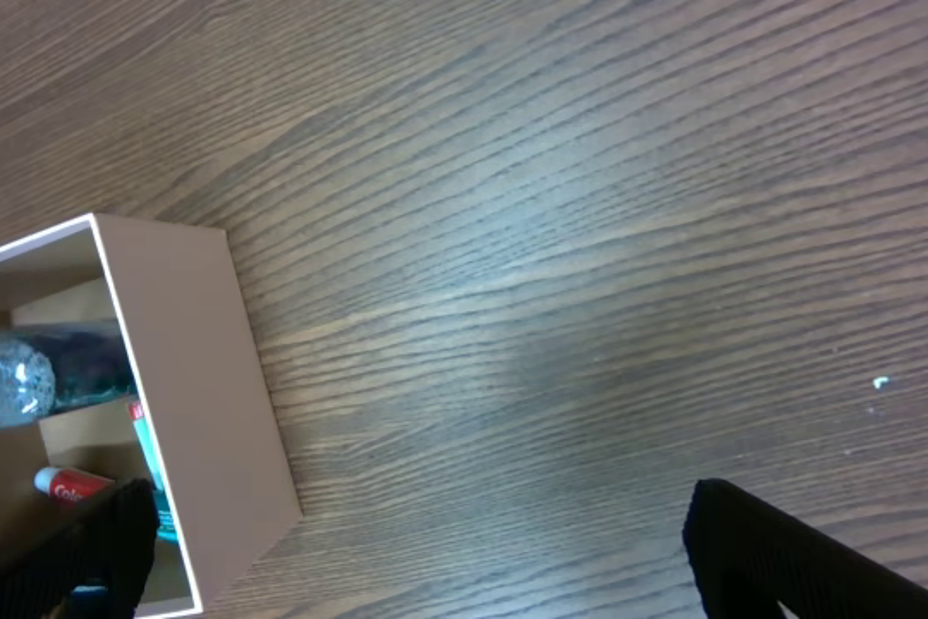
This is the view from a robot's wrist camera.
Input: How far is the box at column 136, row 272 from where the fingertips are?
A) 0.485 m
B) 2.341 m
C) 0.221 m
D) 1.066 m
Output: C) 0.221 m
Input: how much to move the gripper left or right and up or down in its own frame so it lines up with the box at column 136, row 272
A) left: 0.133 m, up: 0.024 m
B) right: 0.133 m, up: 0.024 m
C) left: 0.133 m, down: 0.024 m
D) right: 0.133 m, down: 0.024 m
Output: C) left: 0.133 m, down: 0.024 m
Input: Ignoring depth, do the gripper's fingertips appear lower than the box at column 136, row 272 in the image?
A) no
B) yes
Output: B) yes
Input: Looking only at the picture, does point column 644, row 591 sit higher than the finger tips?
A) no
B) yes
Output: A) no
